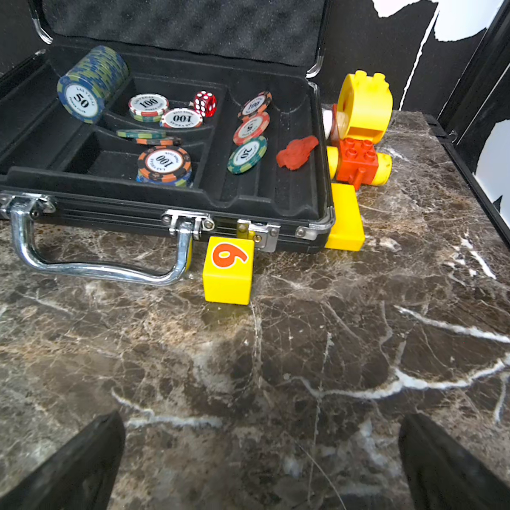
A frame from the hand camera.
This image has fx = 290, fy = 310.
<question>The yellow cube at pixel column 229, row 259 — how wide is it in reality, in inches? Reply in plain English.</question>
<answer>The real width of the yellow cube at pixel column 229, row 259 is roughly 1.1 inches.</answer>
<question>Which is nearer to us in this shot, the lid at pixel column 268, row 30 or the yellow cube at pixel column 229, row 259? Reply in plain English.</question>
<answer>Of the yellow cube at pixel column 229, row 259 and the lid at pixel column 268, row 30, the one nearer the lens is the yellow cube.</answer>
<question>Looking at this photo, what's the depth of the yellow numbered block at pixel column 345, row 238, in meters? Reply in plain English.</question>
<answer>In camera coordinates, the yellow numbered block at pixel column 345, row 238 has a depth of 0.201 meters.</answer>
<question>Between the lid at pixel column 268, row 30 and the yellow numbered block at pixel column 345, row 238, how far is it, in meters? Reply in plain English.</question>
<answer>The direct distance between the yellow numbered block at pixel column 345, row 238 and the lid at pixel column 268, row 30 works out to 0.219 meters.</answer>
